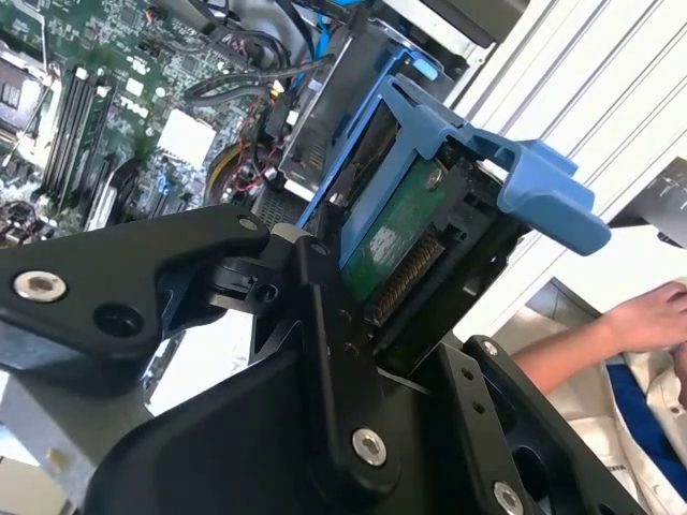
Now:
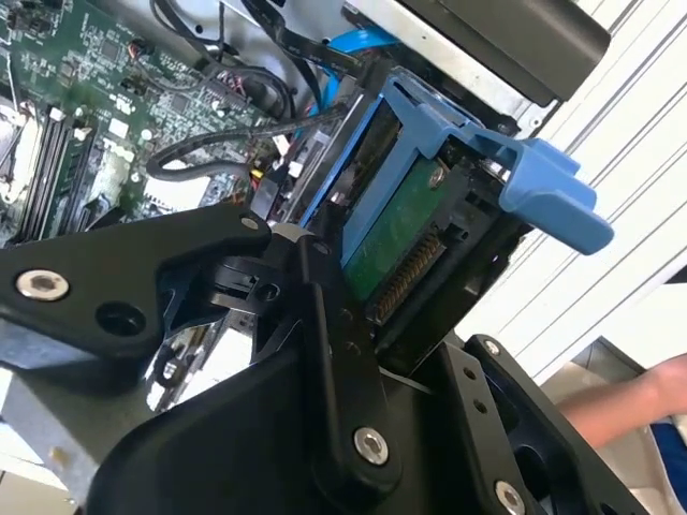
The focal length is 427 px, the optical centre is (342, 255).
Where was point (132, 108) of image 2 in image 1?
[147, 69]
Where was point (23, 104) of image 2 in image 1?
[49, 65]
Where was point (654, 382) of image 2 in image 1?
[608, 323]
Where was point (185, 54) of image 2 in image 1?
[193, 20]
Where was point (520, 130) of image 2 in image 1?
[468, 66]
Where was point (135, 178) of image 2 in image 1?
[149, 133]
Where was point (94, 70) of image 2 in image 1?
[114, 34]
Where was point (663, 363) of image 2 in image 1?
[617, 306]
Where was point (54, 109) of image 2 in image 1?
[79, 69]
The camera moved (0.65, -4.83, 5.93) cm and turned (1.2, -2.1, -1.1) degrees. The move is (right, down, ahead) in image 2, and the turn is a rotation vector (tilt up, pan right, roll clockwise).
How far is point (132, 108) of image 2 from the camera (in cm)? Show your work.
Match in image 1: (147, 69)
Lens distortion: small
Corrected for the turn = (147, 69) rotated by (-1.2, 2.1, 1.1) degrees = (171, 79)
Parallax in x = 171 − 132 = 39 px
Pixels from centre = 171 − 342 = -171 px
Depth = (focal length × move right − pixels from centre × move ahead) / parallax = (427 × 0.65 − (-171) × 5.93) / 39 = (277.55 − (-1014.03)) / 39 = 1291.58 / 39 = 33.1 cm
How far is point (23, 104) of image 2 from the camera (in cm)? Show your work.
Match in image 1: (49, 65)
Lens distortion: small
Corrected for the turn = (49, 65) rotated by (-1.2, 2.1, 1.1) degrees = (77, 75)
Parallax in x = 77 − 23 = 54 px
Pixels from centre = 77 − 342 = -265 px
Depth = (focal length × move right − pixels from centre × move ahead) / parallax = (427 × 0.65 − (-265) × 5.93) / 54 = (277.55 − (-1571.45)) / 54 = 1849 / 54 = 34.2 cm
